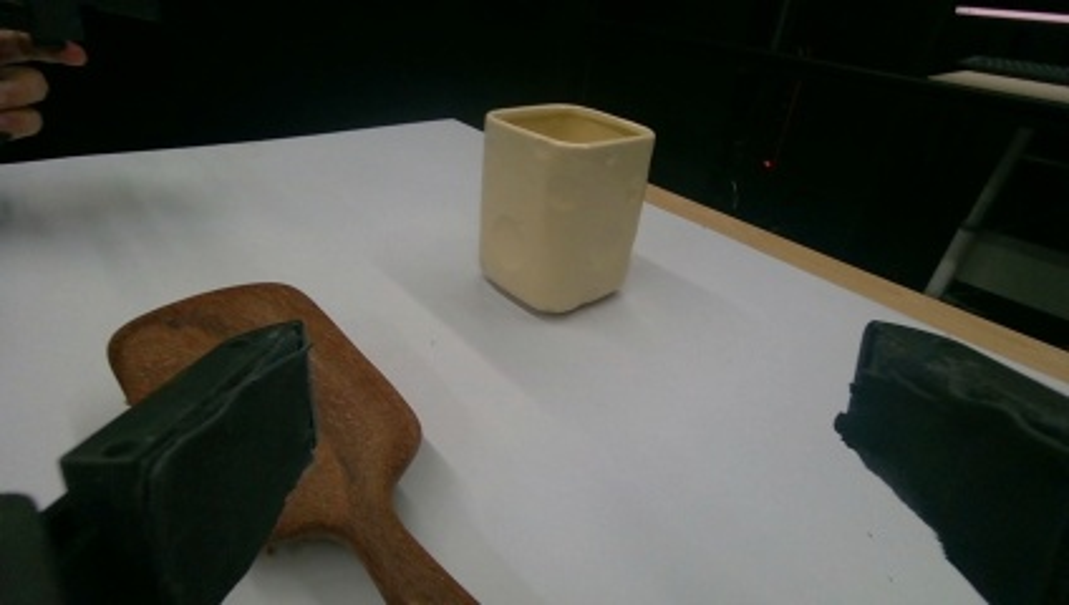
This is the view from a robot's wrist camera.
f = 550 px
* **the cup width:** 9.8 cm.
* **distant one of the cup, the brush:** The cup.
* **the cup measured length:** 14.1 cm.
